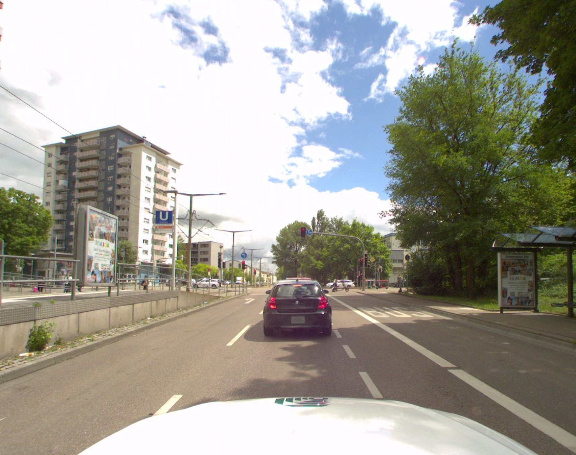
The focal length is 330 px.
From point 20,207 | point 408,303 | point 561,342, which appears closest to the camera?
point 561,342

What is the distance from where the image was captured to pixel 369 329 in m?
8.66

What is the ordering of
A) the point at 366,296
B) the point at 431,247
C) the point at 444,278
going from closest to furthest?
1. the point at 431,247
2. the point at 366,296
3. the point at 444,278

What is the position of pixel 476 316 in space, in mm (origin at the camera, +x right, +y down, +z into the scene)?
(6134, 2837, 10187)

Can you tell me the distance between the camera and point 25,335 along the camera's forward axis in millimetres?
5782

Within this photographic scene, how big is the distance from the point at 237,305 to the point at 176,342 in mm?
9775

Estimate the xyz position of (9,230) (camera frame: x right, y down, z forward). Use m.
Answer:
(-29.25, 0.50, 35.63)

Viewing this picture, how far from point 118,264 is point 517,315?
1255cm

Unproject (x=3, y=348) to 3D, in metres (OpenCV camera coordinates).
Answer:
(-4.69, 1.98, 5.32)

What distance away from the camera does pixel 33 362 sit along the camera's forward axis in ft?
17.2

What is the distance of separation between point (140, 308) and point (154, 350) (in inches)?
151

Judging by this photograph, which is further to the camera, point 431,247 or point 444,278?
point 444,278

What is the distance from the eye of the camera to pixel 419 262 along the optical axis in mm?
23591

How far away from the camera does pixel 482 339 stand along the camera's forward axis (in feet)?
23.2

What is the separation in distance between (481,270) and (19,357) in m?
27.1

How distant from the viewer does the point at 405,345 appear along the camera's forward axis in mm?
6574

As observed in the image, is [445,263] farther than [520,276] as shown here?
Yes

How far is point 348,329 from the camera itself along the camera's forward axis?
875 centimetres

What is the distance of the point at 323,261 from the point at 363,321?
58.9m

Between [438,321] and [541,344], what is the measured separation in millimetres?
3459

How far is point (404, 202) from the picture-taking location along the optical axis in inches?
890

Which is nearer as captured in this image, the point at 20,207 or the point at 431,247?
the point at 431,247

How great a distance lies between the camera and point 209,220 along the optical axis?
3289 centimetres
